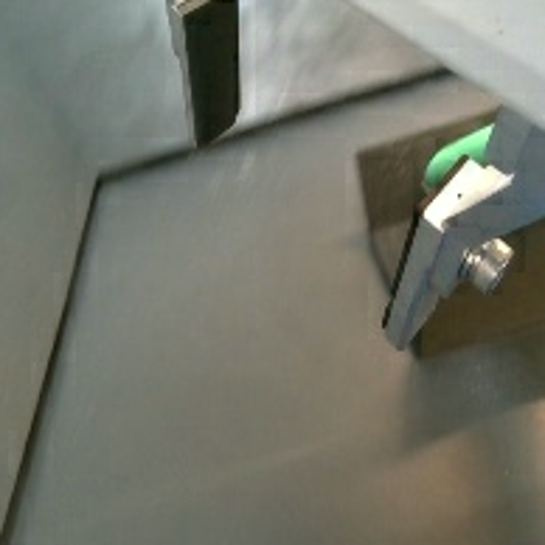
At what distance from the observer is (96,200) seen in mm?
386

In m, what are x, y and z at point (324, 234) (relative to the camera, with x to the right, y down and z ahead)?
(0.035, -0.019, 0.299)

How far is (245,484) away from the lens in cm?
20.1

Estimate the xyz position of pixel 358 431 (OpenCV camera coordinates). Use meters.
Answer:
(0.041, 0.057, 0.206)

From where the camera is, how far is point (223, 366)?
24.6cm

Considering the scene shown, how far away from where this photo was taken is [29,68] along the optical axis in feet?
1.330

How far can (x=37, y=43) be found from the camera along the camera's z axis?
0.407 metres

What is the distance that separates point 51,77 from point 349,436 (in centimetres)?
36.5

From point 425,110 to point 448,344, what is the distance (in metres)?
0.201

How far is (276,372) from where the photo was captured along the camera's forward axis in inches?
9.32

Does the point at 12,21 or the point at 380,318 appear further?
the point at 12,21

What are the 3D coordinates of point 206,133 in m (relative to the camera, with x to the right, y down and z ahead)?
(-0.023, -0.037, 0.158)

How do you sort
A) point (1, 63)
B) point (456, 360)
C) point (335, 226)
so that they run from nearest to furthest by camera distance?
point (456, 360)
point (335, 226)
point (1, 63)

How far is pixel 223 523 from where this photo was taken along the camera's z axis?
0.627 ft

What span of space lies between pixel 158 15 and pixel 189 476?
324 mm

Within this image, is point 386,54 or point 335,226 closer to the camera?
point 335,226

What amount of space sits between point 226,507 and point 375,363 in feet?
0.302

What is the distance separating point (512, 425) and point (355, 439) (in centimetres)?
7.0

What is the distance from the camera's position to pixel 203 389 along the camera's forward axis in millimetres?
239

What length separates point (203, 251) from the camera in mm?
313

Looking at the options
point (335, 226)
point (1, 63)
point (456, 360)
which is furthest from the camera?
point (1, 63)

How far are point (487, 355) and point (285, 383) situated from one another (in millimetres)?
102

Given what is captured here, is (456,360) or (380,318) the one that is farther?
(380,318)
